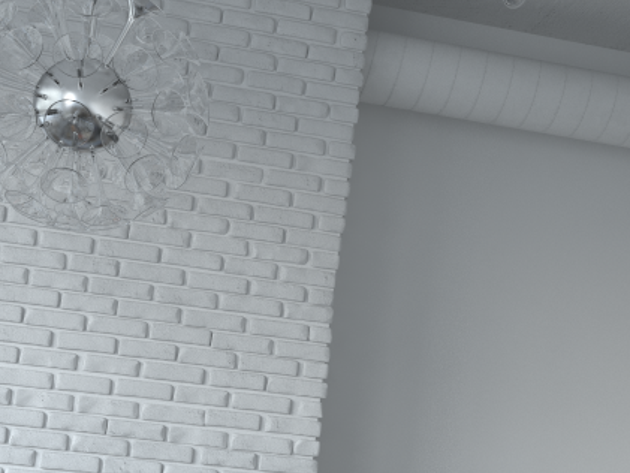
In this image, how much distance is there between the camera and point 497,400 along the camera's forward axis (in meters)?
6.04

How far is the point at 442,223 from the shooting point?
6.11 m

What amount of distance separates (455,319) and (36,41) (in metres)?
3.51

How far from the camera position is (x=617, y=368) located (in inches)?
241

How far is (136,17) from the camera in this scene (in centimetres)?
302

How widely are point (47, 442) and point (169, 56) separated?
264 centimetres

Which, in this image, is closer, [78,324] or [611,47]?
[78,324]

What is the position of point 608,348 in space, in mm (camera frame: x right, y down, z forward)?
(1375, 518, 6127)

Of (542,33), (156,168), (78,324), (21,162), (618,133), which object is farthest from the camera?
(542,33)

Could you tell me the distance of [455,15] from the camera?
6.18 metres

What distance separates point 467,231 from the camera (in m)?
6.12

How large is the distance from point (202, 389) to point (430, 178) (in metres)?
1.54

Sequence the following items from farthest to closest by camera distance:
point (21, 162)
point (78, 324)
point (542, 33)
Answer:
point (542, 33) → point (78, 324) → point (21, 162)

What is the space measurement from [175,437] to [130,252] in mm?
748

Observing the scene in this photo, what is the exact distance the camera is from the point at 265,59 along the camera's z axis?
5.51m

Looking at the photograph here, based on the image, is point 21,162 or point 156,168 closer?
point 156,168

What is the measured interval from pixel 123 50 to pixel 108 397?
104 inches

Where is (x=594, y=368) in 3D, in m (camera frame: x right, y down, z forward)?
(1.31, 0.62, 6.11)

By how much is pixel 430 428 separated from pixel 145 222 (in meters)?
1.61

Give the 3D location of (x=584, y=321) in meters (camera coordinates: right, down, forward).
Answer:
(1.26, 0.39, 6.13)

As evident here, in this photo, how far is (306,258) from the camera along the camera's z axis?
5.43m

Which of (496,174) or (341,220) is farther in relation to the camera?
(496,174)

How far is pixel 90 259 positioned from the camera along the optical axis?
5.34 metres
